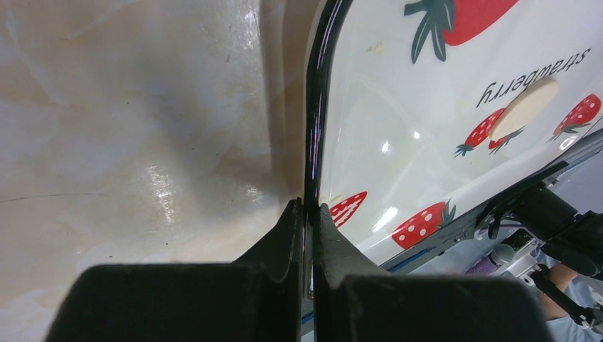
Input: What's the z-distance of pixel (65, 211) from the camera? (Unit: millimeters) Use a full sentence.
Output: The range from the camera to pixel (65, 211) is 93 millimetres.
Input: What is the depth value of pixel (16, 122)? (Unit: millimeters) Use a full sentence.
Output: The distance between the lens and pixel (16, 122) is 71 millimetres.
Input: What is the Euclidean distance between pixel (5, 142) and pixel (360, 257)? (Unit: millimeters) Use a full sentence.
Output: The segment joining pixel (5, 142) and pixel (360, 257) has a length of 92 millimetres.
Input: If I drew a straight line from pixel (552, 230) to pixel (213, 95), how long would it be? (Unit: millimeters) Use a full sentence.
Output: The distance separating pixel (552, 230) and pixel (213, 95) is roughly 497 millimetres.
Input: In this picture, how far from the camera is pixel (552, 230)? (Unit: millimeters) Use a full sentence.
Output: In this image, the depth of pixel (552, 230) is roughly 415 millimetres.
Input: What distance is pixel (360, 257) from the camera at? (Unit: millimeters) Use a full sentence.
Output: The estimated depth of pixel (360, 257) from the camera is 83 millimetres.
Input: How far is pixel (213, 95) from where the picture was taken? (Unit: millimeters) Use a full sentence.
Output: Relative to the camera, pixel (213, 95) sits at a depth of 92 millimetres.
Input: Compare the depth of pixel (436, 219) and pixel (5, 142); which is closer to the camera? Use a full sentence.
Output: Of pixel (436, 219) and pixel (5, 142), the one in front from the camera's view is pixel (5, 142).
